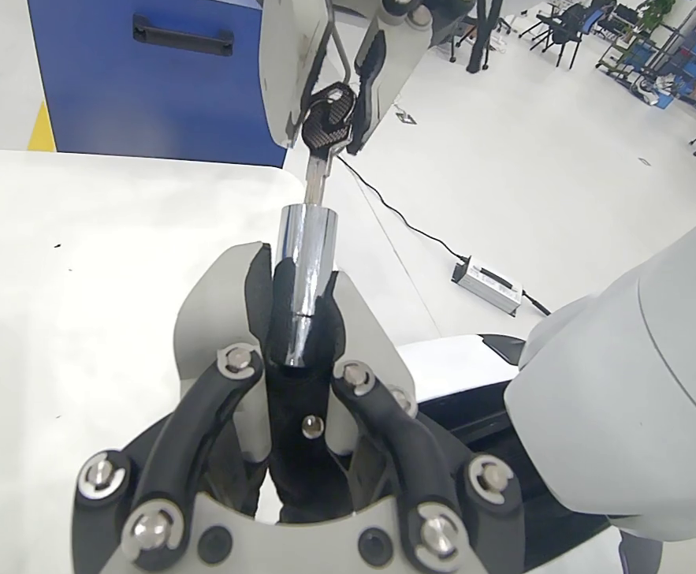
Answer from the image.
Give me the direct distance from the blue cabinet at [131, 54] to the surface at [377, 105]. Give it in m. Answer in JSON. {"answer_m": 0.57}
Tell me if the blue cabinet at [131, 54] is beyond 1.1 m from the camera. Answer in JSON. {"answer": false}
Could you check which is nearer to the camera, the key at [328, 121] or the surface at [63, 27]? Answer in JSON. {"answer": "key at [328, 121]"}
